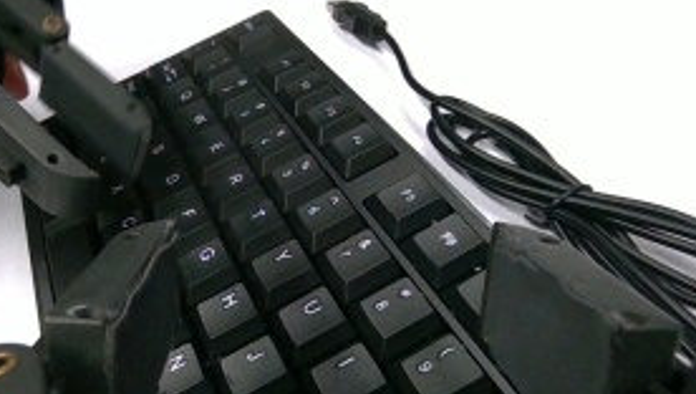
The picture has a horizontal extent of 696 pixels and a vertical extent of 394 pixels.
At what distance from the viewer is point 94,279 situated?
2.70 inches

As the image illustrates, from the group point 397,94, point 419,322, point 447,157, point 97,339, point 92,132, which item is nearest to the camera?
point 97,339

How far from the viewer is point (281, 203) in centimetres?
17.1

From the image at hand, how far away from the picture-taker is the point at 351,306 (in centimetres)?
14.3

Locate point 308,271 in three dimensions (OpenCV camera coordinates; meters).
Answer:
(-0.011, 0.020, 0.149)

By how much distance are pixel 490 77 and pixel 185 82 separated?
122mm

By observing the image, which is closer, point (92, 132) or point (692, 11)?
point (92, 132)

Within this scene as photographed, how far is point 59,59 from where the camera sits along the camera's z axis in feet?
0.507

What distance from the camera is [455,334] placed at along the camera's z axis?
133mm

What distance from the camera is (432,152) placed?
0.663 feet

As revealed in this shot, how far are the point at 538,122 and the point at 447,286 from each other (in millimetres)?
91

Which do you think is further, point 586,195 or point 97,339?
point 586,195

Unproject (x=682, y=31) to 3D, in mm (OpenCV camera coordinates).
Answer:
(127, -63, 230)

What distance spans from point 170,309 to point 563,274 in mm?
58

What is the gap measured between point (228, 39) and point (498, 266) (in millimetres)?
184

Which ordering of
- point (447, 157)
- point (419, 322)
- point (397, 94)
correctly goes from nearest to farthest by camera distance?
point (419, 322) < point (447, 157) < point (397, 94)

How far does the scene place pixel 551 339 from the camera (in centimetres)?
8.0

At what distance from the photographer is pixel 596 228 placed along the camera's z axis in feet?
0.530

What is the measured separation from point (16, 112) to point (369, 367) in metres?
0.112

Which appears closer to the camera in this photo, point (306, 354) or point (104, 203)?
point (306, 354)

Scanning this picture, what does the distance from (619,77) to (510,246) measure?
0.504 ft

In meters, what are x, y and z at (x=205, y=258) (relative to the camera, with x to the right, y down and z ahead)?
(-0.042, 0.018, 0.157)

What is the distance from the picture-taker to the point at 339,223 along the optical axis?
15.8 cm
